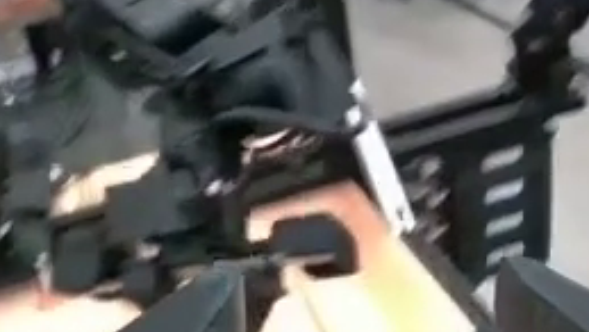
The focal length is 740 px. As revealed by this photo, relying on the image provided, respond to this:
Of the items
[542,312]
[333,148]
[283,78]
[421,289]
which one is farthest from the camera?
[333,148]

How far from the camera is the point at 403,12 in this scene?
3.640 metres

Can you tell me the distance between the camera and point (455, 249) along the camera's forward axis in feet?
2.702

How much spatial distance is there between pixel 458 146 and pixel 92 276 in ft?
1.449

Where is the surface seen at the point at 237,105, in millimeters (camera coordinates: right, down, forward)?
(-34, -36, 448)

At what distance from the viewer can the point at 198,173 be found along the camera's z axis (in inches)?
16.42

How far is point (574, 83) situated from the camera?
78.6 cm

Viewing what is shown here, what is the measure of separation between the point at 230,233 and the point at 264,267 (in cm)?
2.9

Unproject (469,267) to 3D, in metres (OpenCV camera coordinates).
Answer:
(0.200, 0.115, 0.834)

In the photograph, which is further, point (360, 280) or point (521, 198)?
point (521, 198)

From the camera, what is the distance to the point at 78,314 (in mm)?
634

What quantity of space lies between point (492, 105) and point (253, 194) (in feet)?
0.926

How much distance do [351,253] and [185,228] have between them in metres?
0.098

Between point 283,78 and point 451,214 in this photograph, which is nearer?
point 283,78

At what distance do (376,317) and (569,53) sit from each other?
0.385 meters

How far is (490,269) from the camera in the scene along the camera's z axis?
841mm

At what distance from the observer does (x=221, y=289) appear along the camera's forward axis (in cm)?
9.3

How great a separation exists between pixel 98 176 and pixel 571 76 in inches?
21.11

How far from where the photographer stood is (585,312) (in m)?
0.083

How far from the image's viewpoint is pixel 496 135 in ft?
2.543

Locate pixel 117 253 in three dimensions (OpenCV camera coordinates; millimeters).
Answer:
(-110, 55, 460)

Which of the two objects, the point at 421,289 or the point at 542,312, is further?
the point at 421,289

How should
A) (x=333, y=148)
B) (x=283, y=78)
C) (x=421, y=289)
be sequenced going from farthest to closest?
(x=333, y=148)
(x=421, y=289)
(x=283, y=78)
